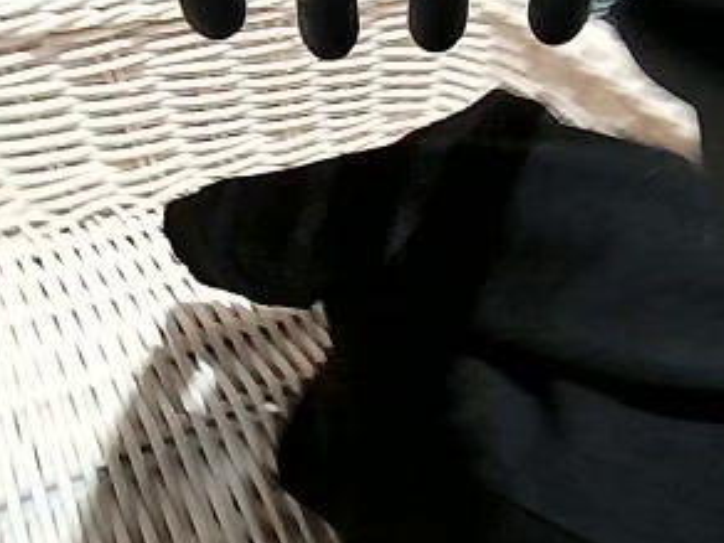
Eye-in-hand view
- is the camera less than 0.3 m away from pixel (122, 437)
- Yes
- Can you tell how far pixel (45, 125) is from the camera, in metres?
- About 0.247 m
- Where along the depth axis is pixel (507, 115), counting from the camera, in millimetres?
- About 216 mm
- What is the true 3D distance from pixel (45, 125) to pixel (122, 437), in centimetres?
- About 10.4 cm
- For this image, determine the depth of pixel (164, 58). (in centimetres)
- About 25.6 cm
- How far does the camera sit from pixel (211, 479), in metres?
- About 0.219 m
